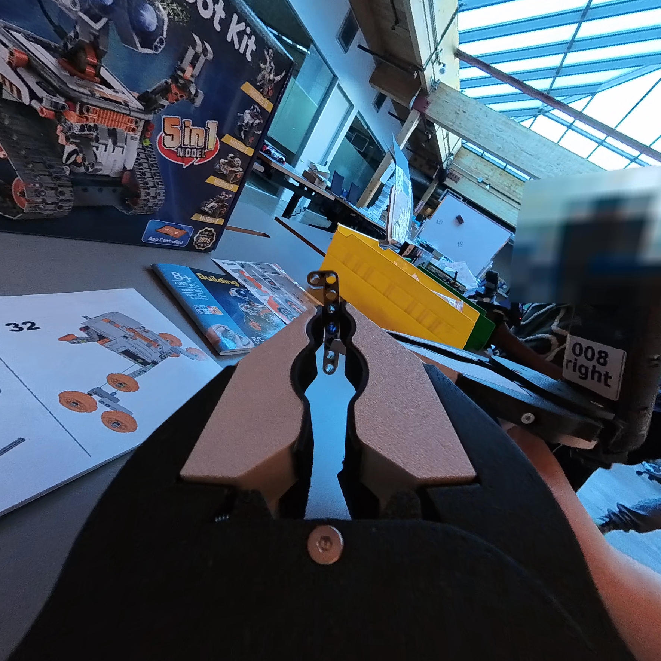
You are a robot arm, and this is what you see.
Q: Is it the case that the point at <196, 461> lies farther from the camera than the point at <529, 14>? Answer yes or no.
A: No
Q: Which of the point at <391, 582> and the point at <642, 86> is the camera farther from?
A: the point at <642, 86>
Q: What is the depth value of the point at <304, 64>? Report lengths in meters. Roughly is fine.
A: The depth is 4.9m.
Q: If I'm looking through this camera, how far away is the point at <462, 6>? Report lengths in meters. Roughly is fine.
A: Somewhere near 4.7m.
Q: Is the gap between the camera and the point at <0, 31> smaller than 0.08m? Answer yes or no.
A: No
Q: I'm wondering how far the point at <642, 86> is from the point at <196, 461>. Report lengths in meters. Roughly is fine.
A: Best guess: 7.9m.
